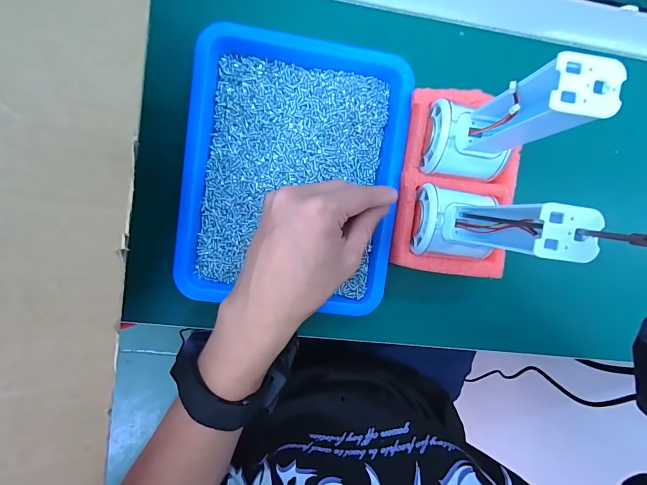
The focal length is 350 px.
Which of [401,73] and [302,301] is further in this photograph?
[401,73]

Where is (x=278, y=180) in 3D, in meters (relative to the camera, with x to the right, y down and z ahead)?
(-0.038, -0.053, 0.295)

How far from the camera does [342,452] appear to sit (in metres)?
0.289

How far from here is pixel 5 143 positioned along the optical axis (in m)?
0.147

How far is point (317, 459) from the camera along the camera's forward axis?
0.280m

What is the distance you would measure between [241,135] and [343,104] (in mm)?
91

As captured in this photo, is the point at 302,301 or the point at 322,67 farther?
the point at 322,67

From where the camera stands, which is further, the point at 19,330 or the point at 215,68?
the point at 215,68

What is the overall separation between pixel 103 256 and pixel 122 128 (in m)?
0.064

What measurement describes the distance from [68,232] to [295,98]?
0.658 ft

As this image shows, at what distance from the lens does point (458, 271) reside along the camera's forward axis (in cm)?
28.4

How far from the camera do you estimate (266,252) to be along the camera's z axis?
21.1cm

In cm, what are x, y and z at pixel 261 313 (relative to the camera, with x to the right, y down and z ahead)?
(-3.8, 4.3, 21.3)

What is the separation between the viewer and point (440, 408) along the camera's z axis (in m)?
0.411

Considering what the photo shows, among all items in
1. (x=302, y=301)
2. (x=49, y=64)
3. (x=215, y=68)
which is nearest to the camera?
(x=49, y=64)

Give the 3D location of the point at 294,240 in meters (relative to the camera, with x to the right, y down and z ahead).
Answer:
(-0.016, -0.001, 0.198)

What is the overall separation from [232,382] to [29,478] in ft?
0.337

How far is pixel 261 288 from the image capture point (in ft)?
0.701

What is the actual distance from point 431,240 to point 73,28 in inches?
9.41

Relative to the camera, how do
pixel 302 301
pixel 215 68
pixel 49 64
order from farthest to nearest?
pixel 215 68 > pixel 302 301 > pixel 49 64

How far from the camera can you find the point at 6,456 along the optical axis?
161 millimetres

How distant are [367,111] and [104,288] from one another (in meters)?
0.235

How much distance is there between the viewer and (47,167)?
0.158 meters
